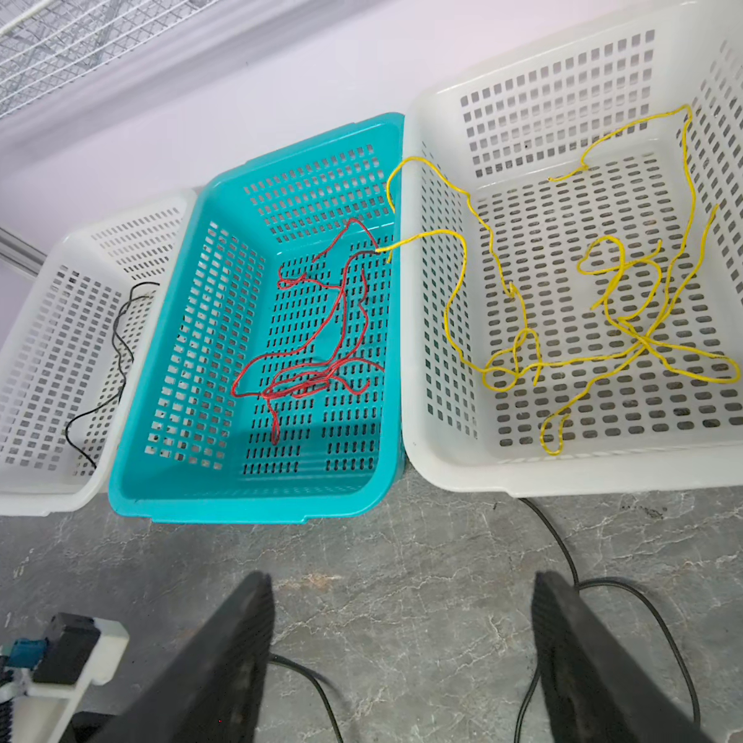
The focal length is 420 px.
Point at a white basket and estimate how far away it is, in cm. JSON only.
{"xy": [13, 473], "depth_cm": 49.1}
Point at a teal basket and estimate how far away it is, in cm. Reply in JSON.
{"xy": [203, 468], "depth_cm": 40.9}
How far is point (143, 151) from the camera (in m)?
0.538
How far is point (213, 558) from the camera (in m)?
0.407
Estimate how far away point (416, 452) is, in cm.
25.4
